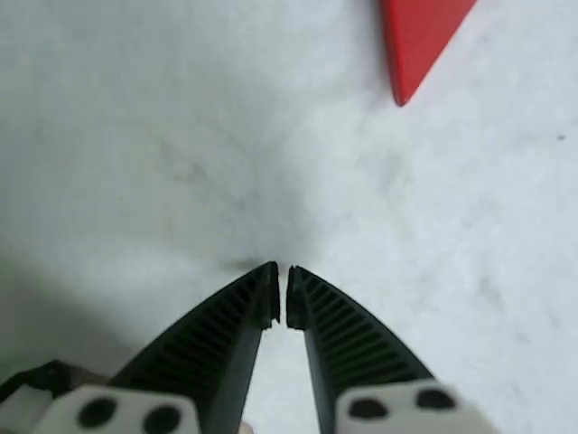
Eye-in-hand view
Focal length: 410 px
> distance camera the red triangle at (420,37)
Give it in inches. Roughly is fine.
4 inches
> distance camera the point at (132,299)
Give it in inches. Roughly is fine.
5 inches
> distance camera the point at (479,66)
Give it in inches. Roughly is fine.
4 inches
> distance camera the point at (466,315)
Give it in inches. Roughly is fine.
5 inches
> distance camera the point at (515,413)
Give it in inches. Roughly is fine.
6 inches
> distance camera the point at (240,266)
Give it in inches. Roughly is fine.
5 inches
